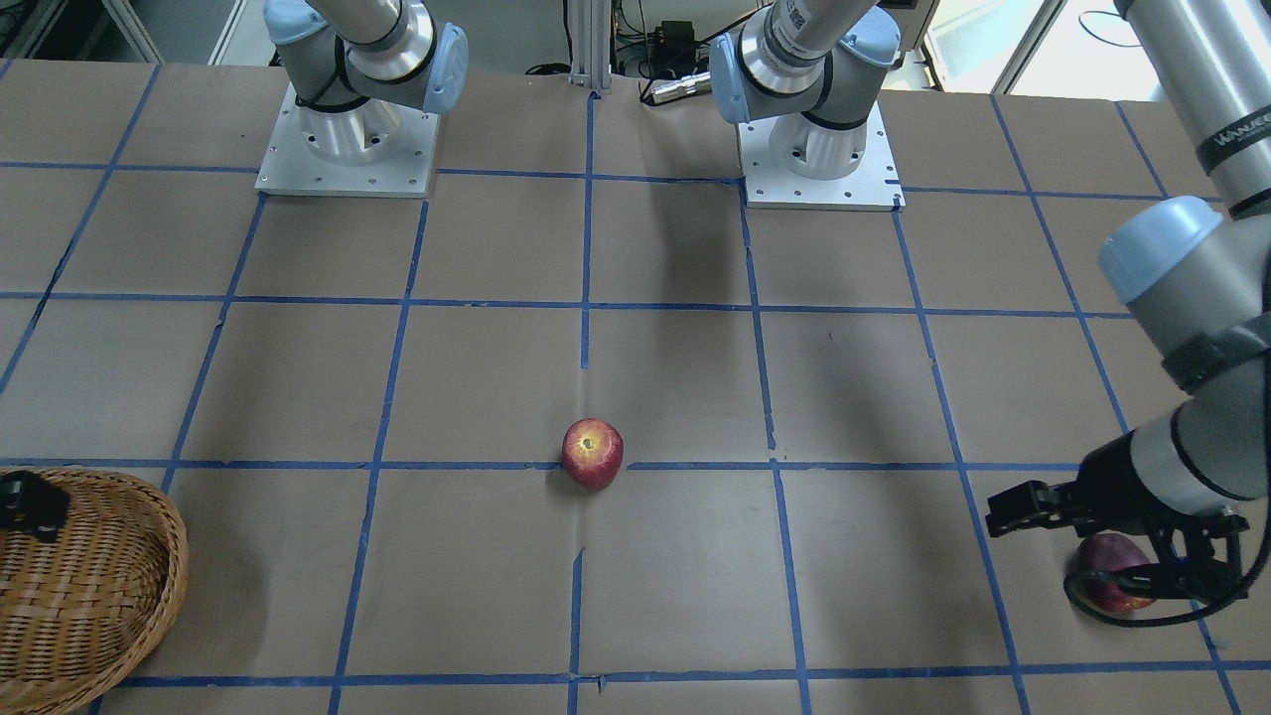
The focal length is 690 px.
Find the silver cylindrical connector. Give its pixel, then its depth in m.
(694, 83), 1.174 m
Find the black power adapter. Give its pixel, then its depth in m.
(673, 46), 2.220 m
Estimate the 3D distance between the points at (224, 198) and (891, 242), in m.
1.006
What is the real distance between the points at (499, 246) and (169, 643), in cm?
62.0
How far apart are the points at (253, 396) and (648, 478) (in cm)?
51.0
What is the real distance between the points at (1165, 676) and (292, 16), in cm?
129.4
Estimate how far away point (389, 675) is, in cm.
72.5
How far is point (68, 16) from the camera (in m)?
2.425
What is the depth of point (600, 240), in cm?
103.0
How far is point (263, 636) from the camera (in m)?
0.740
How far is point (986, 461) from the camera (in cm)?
87.9
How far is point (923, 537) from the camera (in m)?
0.829
